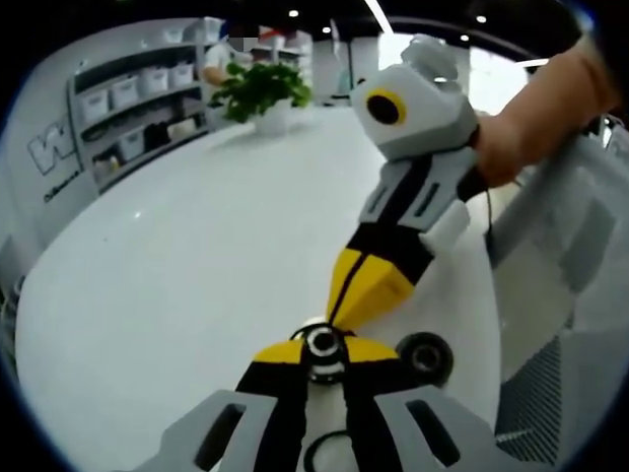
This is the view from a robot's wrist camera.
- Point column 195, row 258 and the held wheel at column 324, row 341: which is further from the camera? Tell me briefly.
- Point column 195, row 258, it's more distant.
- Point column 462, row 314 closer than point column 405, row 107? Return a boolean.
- false
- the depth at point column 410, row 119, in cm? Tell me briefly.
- I'd say 10.7 centimeters.
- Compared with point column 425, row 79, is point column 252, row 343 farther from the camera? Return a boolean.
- true
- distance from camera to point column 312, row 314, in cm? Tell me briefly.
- 16.0 centimeters, roughly.
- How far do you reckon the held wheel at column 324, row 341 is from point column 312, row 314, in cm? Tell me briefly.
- Straight line: 3.7 centimeters.
